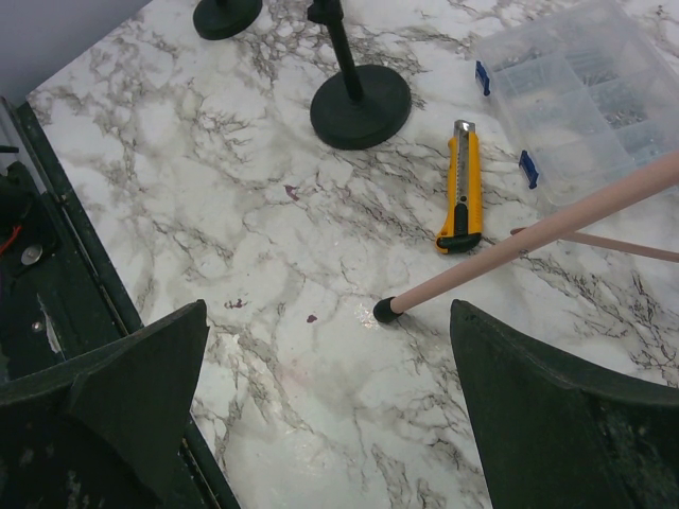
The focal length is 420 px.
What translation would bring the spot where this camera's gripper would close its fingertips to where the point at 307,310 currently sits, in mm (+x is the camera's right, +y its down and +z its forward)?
(-28, 30, 241)

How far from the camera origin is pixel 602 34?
0.394m

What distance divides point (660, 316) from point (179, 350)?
1.135 ft

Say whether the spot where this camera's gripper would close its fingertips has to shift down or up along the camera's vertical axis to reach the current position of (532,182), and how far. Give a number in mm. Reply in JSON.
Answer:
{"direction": "up", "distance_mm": 83}

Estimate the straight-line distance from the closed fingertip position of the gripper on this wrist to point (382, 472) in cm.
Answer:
22.5

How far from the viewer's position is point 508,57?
0.405 m

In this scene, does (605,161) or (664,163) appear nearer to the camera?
(664,163)

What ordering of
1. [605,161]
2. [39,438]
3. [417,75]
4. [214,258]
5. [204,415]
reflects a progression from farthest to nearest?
[417,75] > [214,258] > [204,415] > [605,161] > [39,438]

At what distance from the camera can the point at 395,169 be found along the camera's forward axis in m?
0.430

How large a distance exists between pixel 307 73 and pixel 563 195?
1.148ft

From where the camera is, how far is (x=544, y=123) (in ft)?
1.183

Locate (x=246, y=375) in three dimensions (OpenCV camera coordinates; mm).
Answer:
(-88, 108, 379)

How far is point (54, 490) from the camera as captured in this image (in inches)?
2.84

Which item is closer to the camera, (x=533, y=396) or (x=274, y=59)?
(x=533, y=396)

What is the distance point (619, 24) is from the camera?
38.6 cm

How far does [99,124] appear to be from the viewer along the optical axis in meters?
0.596

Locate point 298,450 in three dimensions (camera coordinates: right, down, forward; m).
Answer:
(-0.036, 0.158, 0.340)

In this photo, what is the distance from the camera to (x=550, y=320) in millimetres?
331

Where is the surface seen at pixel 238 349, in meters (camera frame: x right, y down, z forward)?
(-0.099, 0.087, 0.391)

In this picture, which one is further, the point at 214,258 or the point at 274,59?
the point at 274,59

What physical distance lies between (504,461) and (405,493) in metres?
0.242

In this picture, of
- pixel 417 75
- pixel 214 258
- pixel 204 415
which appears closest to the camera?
pixel 204 415

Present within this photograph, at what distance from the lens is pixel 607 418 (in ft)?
0.197

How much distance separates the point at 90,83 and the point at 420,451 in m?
0.705

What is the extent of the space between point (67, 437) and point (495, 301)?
0.327m

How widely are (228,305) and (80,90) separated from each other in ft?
1.611

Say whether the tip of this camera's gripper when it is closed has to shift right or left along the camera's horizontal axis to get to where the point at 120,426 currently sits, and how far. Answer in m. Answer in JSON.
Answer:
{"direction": "left", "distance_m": 0.044}
